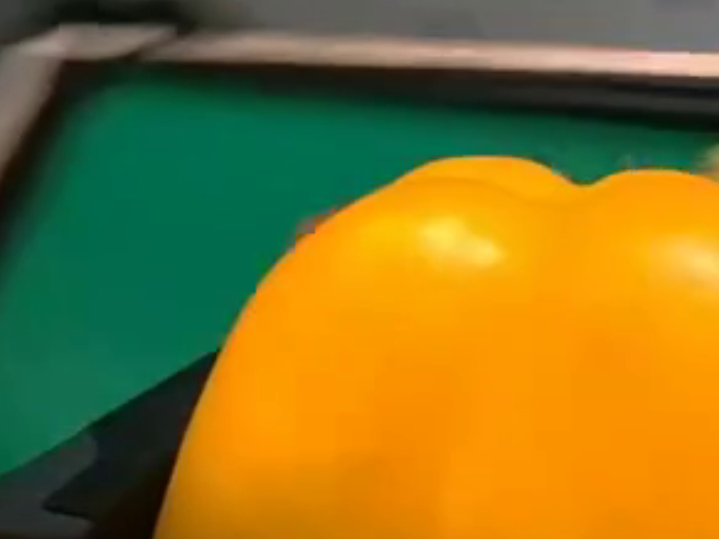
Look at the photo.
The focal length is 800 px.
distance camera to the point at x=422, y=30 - 182 centimeters
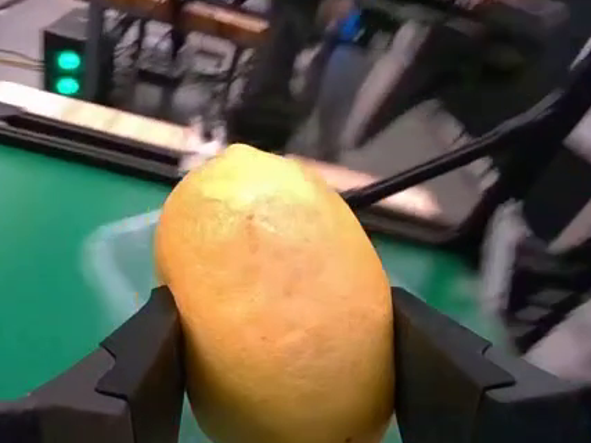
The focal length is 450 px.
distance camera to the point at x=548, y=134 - 62 centimeters
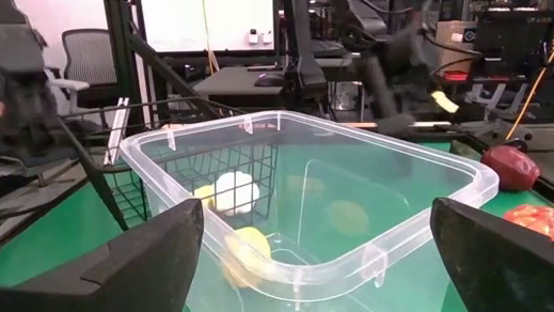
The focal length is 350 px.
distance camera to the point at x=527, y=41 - 225 centimeters
